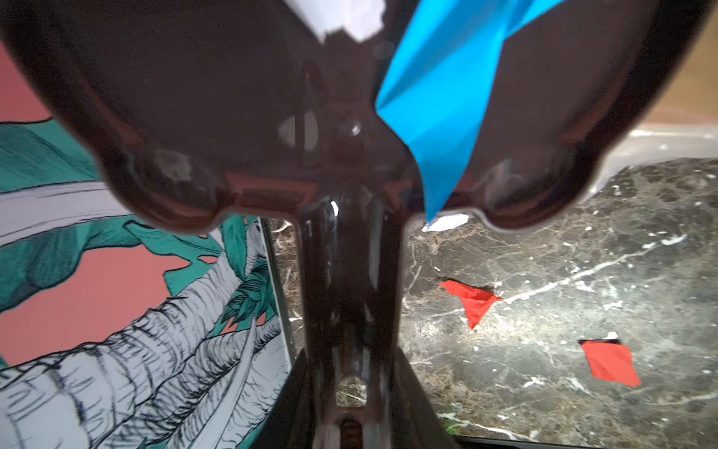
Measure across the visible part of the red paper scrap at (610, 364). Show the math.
True span ≈ 4.8 cm
Edges: (607, 380), (615, 343)
Apparent span = √((615 - 607)² + (380 - 343)²) = 38 px
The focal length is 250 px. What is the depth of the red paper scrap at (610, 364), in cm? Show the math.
Depth = focal length · true span / apparent span = 250 · 4.8 / 38 = 31.6 cm
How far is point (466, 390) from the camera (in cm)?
38.8
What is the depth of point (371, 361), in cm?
6.3
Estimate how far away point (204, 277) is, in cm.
40.8
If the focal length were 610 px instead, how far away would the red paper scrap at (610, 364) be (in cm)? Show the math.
Depth = focal length · true span / apparent span = 610 · 4.8 / 38 = 77.1 cm
